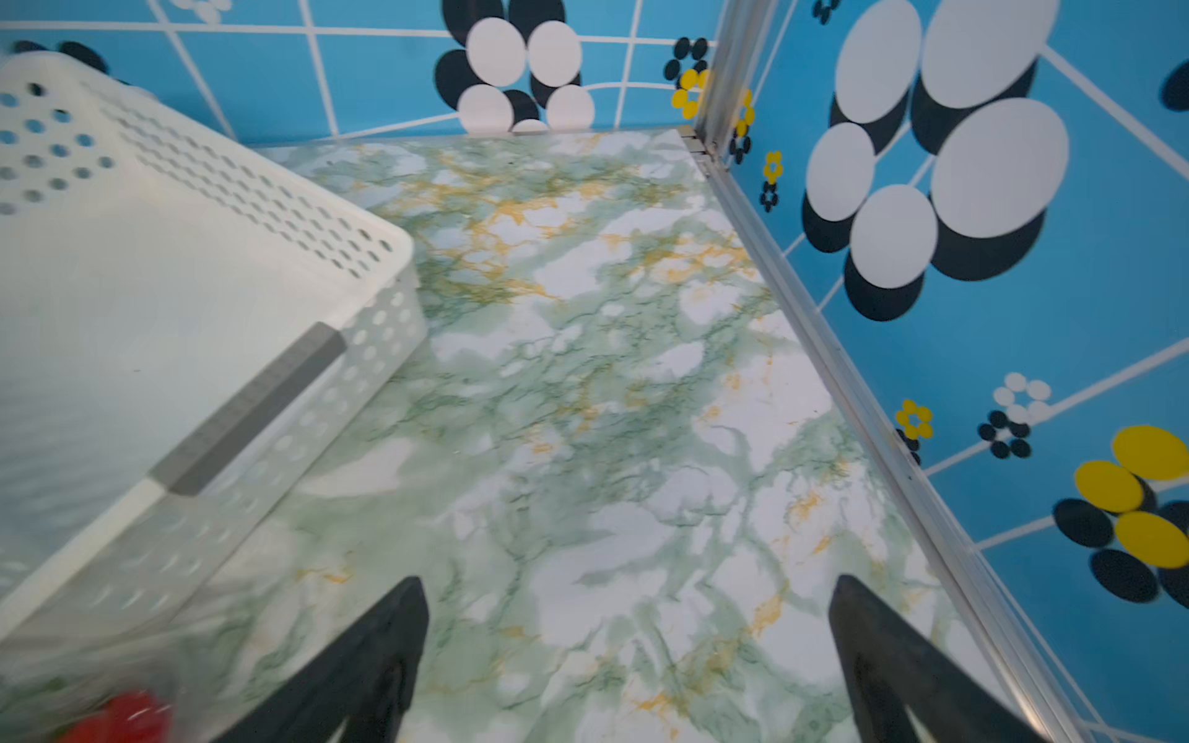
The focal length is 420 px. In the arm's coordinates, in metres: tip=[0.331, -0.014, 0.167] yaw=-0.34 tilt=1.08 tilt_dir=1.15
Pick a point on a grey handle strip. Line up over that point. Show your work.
Grey handle strip: at (251, 412)
Where the gripper would land: (569, 644)
Error right in the picture ≈ -0.149 m
Error up in the picture ≈ 0.074 m
Picture right, in the arm's axes = (cos(yaw), sin(yaw)) = (cos(-0.34), sin(-0.34)) = (0.943, -0.333)
Picture up, in the arm's axes = (-sin(yaw), cos(yaw)) = (0.333, 0.943)
Move = error right · picture right + error up · picture up = -0.149 · (0.943, -0.333) + 0.074 · (0.333, 0.943) = (-0.116, 0.119) m
Target = tip + move = (0.331, -0.014) + (-0.116, 0.119) = (0.215, 0.105) m
Length of the move = √((-0.116)² + 0.119²) = 0.166 m
Lined up already (within 0.02 m)? 0.166 ≥ 0.02, so no
